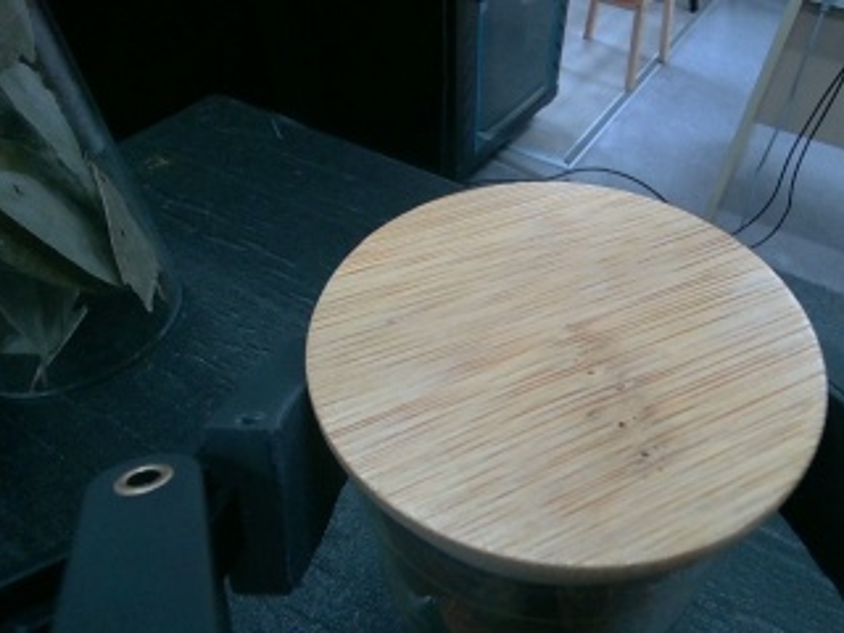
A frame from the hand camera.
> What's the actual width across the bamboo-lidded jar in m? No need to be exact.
0.06
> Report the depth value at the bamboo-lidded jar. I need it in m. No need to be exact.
0.07
